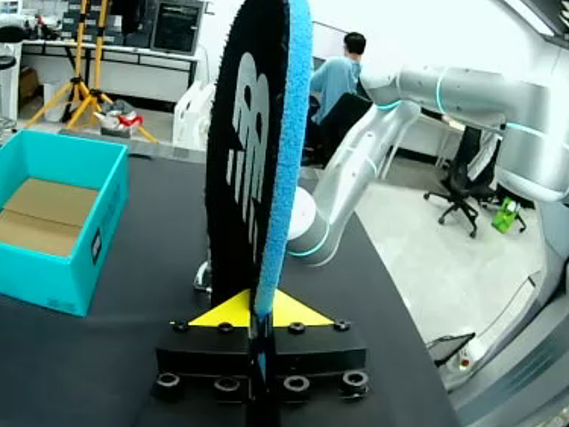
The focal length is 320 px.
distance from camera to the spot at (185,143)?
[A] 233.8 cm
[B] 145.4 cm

[A]

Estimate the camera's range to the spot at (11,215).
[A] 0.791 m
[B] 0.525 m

[B]

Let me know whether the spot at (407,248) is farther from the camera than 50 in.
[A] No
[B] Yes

[B]

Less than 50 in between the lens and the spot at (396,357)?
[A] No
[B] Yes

[B]

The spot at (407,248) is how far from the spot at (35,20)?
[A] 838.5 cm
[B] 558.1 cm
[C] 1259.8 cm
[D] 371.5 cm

[D]

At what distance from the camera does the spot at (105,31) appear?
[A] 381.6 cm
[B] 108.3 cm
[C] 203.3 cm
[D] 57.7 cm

[C]

